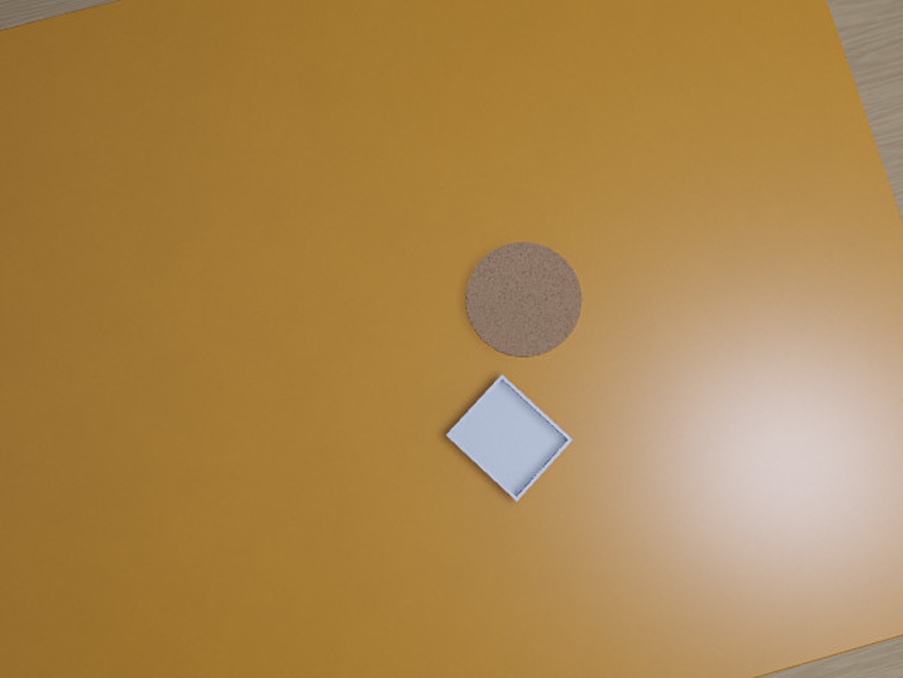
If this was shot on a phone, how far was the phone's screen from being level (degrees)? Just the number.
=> 7
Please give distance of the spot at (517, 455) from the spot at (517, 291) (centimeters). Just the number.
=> 14.0
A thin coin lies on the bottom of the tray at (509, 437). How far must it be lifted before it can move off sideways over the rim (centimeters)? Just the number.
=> 0.8
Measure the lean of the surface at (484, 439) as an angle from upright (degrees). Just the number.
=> 90
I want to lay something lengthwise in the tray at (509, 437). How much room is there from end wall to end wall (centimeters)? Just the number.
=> 7.5
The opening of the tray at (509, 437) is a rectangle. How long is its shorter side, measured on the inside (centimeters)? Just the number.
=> 6.4
